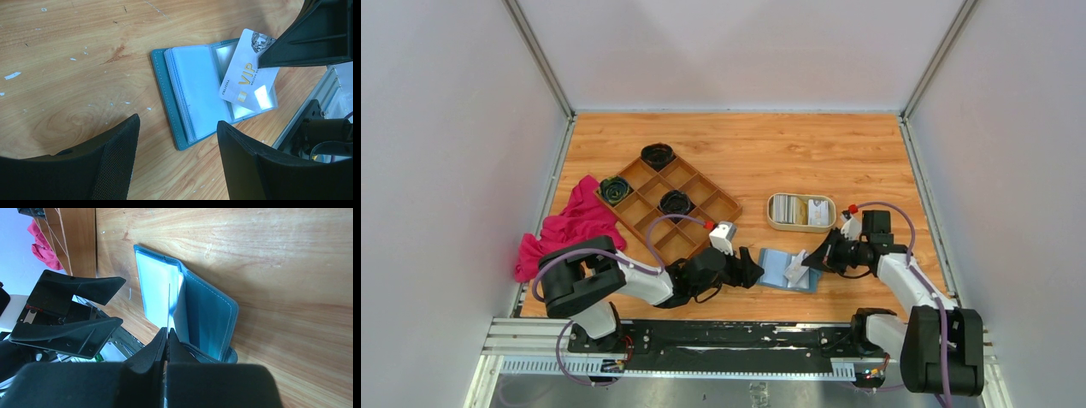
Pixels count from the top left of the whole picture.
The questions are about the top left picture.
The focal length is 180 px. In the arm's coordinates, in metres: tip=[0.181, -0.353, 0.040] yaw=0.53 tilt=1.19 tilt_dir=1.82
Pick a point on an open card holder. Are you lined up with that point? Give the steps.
Open card holder: at (193, 91)
Going straight down, the gripper lands at: (161, 126)
Gap right in the image ≈ 0.027 m
Gap up in the image ≈ 0.035 m
Image right, in the arm's axes = (cos(yaw), sin(yaw)) = (cos(0.53), sin(0.53)) = (0.863, 0.506)
Image up, in the arm's axes = (-sin(yaw), cos(yaw)) = (-0.506, 0.863)
Move = gap right · image right + gap up · image up = 0.027 · (0.863, 0.506) + 0.035 · (-0.506, 0.863) = (0.006, 0.044) m
Goal = tip + move = (0.181, -0.353) + (0.006, 0.044) = (0.187, -0.309) m
Length of the move = √(0.006² + 0.044²) = 0.044 m
Lined up (within 0.02 m)? 0.044 ≥ 0.02, so no
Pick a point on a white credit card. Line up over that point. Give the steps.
White credit card: at (246, 81)
Going straight down, the gripper lands at: (161, 126)
Gap right in the image ≈ 0.090 m
Gap up in the image ≈ 0.055 m
Image right, in the arm's axes = (cos(yaw), sin(yaw)) = (cos(0.53), sin(0.53)) = (0.863, 0.506)
Image up, in the arm's axes = (-sin(yaw), cos(yaw)) = (-0.506, 0.863)
Move = gap right · image right + gap up · image up = 0.090 · (0.863, 0.506) + 0.055 · (-0.506, 0.863) = (0.050, 0.093) m
Goal = tip + move = (0.181, -0.353) + (0.050, 0.093) = (0.231, -0.260) m
Length of the move = √(0.050² + 0.093²) = 0.106 m
Lined up before moving (within 0.02 m)? 0.106 ≥ 0.02, so no
